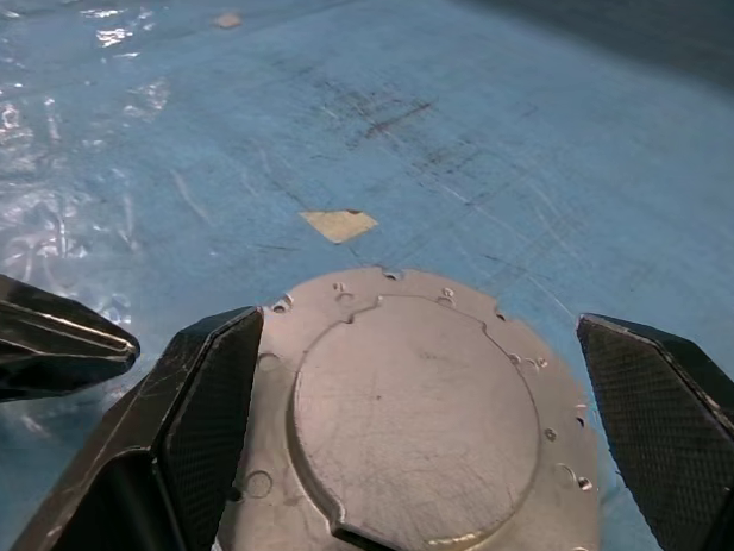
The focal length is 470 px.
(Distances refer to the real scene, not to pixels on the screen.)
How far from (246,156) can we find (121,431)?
0.701 feet

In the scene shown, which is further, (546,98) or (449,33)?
(449,33)

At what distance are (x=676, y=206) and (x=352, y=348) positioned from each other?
0.22 metres

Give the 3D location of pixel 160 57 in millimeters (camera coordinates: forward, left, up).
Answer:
(330, 146, 154)

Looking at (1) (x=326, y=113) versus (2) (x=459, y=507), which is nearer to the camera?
(2) (x=459, y=507)

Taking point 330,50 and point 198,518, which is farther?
point 330,50

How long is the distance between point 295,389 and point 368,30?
35.7cm

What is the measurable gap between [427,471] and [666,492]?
0.04 metres

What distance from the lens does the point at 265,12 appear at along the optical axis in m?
0.39

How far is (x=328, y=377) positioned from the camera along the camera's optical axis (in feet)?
0.30

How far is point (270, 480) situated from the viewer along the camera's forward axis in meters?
0.08

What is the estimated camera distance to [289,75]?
1.041 ft

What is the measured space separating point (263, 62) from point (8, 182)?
179mm

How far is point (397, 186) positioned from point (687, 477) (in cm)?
19.2

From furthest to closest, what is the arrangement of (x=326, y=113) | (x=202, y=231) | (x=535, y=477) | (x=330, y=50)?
1. (x=330, y=50)
2. (x=326, y=113)
3. (x=202, y=231)
4. (x=535, y=477)

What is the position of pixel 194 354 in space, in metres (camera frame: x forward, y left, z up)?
(0.074, 0.027, -0.012)

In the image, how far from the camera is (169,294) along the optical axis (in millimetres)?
189

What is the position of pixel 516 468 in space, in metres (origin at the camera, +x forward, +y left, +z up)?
(0.087, -0.028, -0.036)

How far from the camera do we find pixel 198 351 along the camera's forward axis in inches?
2.92

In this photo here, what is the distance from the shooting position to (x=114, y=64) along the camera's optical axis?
1.047ft

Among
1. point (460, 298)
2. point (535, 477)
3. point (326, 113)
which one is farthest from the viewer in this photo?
point (326, 113)

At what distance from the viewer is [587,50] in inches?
14.48

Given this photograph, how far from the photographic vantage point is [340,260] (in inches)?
8.13
